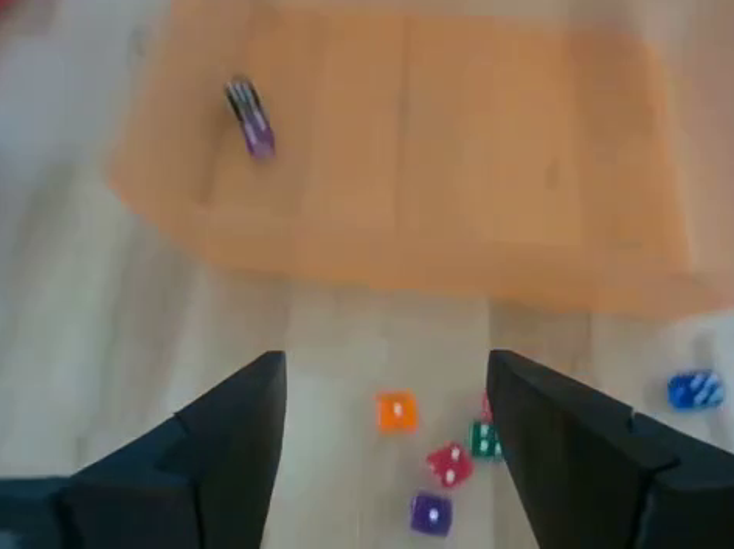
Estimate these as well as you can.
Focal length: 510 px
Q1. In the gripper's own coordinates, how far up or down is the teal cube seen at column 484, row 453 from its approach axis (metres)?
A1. The TCP, moving up or down in the tool frame to center on the teal cube seen at column 484, row 453, needs to go 0.079 metres down.

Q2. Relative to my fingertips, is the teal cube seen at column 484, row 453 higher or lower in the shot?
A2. In the shot, the teal cube seen at column 484, row 453 appears lower than the fingertips.

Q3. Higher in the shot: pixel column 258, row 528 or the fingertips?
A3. In the shot, the fingertips appear higher than pixel column 258, row 528.

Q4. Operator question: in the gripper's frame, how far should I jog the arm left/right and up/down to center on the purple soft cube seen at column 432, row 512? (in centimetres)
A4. The gripper should go 2.1 centimetres right and 8.9 centimetres down.

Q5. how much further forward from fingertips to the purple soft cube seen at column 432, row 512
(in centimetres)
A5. About 4.7 centimetres, forward only.

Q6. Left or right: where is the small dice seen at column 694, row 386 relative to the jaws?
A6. For the small dice seen at column 694, row 386, it's right.

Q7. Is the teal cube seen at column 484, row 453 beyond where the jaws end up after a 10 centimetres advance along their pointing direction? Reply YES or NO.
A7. NO

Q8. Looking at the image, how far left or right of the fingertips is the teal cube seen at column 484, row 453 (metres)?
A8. 0.044 metres right, roughly.

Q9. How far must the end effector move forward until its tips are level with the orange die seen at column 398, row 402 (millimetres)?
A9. Roughly 72 millimetres.

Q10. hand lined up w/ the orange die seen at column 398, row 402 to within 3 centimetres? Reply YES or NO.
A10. NO

